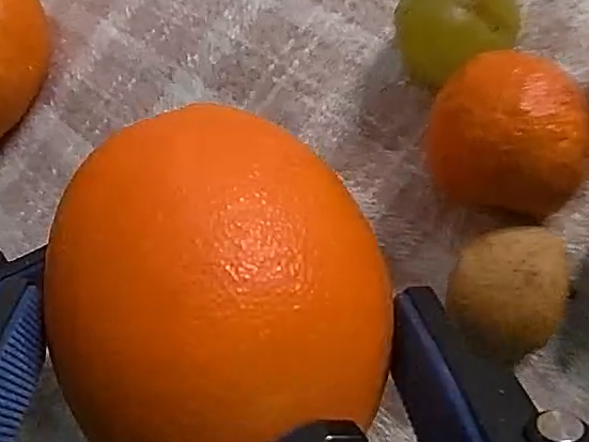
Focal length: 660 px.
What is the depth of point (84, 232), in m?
0.107
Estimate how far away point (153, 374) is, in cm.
9.4
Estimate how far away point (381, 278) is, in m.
0.108
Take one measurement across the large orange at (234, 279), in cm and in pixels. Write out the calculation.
Physical span ≈ 5.8 cm
Edges: (48, 338), (373, 236)
Span in pixels = √((373 - 48)² + (338 - 236)²) = 341 px
